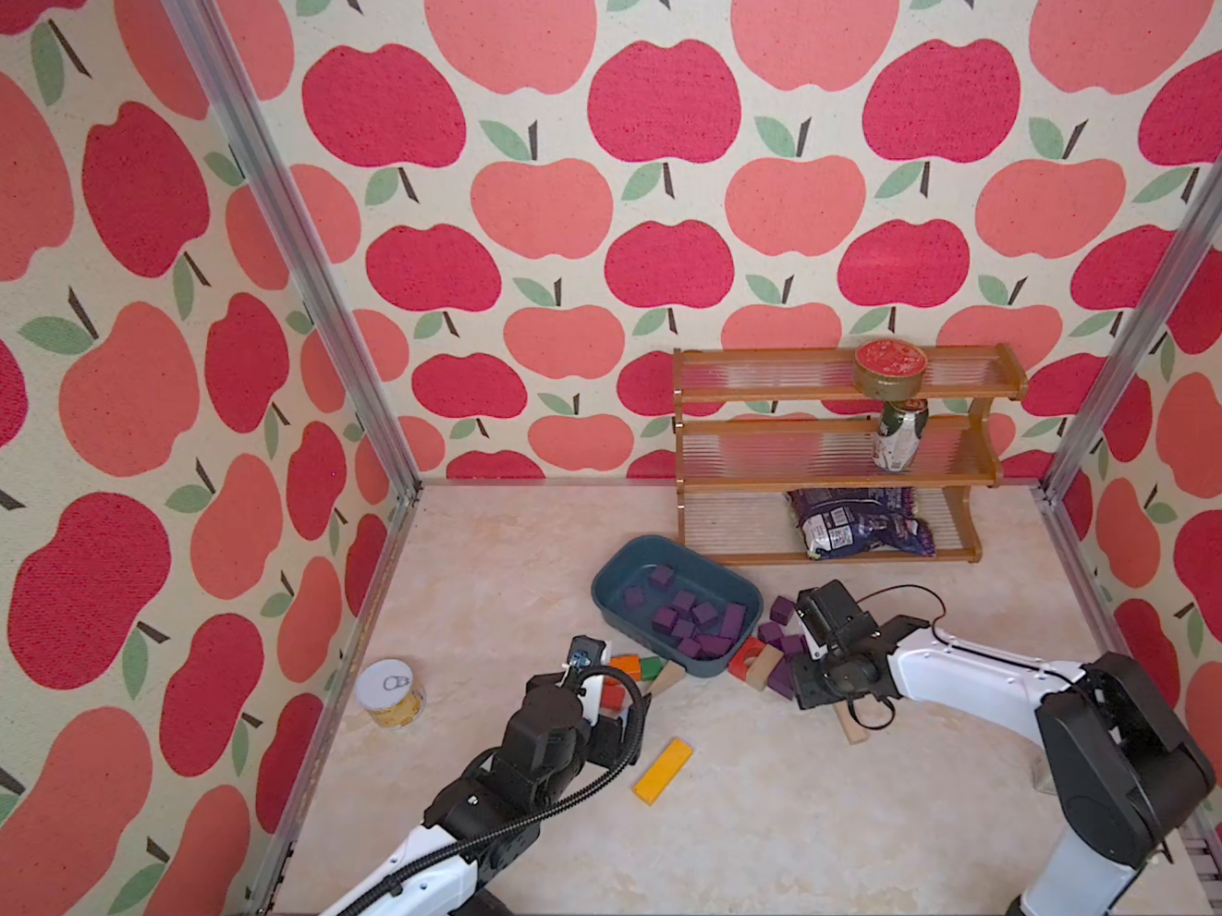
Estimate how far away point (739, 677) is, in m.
0.975
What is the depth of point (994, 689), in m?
0.560
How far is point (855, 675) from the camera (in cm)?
70.2
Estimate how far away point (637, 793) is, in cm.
87.2
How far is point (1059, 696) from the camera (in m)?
0.502
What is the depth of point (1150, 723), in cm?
49.5
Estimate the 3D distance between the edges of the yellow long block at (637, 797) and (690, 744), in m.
0.095
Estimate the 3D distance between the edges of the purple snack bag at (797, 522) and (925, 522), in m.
0.205
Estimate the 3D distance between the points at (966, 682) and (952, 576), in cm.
54.9
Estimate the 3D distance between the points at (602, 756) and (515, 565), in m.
0.473
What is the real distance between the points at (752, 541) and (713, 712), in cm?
32.2
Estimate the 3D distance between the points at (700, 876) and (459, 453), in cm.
82.6
